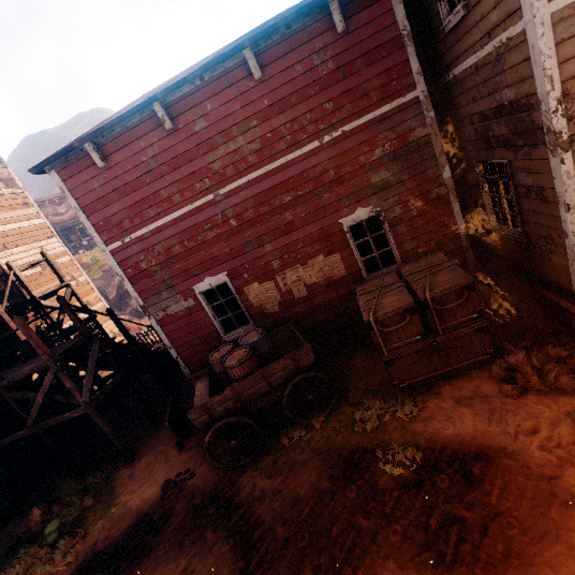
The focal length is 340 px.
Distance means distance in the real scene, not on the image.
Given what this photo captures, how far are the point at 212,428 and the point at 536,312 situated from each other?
7.04 m

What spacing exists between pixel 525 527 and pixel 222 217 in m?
7.59

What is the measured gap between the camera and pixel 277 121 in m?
7.40

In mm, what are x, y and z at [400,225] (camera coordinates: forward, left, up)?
(7810, -2609, 1393)

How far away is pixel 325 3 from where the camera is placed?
6.64m

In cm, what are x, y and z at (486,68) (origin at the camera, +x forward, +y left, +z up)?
(544, -314, 344)

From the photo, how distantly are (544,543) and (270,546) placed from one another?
363 centimetres

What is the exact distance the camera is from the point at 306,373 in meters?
6.90

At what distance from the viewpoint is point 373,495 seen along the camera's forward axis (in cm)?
498

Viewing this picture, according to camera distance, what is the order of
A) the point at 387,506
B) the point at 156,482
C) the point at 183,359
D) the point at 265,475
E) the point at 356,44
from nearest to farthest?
the point at 387,506
the point at 265,475
the point at 356,44
the point at 156,482
the point at 183,359

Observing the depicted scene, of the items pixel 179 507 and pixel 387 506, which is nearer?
pixel 387 506

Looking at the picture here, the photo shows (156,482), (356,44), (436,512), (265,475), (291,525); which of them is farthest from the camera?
(156,482)

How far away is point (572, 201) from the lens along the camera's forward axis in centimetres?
460

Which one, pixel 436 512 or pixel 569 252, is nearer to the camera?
pixel 436 512

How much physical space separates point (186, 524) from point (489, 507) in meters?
5.21

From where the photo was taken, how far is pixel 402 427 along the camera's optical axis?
589cm

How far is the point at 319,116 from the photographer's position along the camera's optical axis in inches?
286

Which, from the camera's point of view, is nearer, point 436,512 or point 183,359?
point 436,512

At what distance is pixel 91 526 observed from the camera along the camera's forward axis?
7461mm

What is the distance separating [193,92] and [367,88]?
3.52 meters

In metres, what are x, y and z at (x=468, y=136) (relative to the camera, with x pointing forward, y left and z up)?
(6.94, -3.68, 3.04)

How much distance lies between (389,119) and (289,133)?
2.10m

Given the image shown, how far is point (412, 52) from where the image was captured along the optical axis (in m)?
6.73
